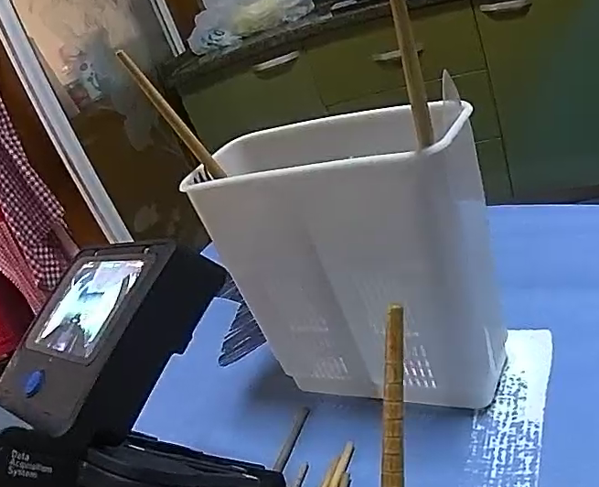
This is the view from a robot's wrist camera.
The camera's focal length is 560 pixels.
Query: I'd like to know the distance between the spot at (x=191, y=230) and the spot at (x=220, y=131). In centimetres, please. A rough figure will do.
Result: Straight line: 33 centimetres.
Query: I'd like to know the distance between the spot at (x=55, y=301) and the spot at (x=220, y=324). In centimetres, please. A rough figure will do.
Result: Straight line: 24 centimetres.
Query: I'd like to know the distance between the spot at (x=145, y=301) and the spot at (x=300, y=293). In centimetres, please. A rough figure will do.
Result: Straight line: 12 centimetres.
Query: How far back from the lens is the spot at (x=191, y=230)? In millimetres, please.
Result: Estimated at 1607 millimetres.
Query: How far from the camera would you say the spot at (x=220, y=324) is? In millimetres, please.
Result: 474 millimetres or so.
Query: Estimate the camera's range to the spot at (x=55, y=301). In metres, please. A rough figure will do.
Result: Roughly 0.24 metres from the viewpoint.
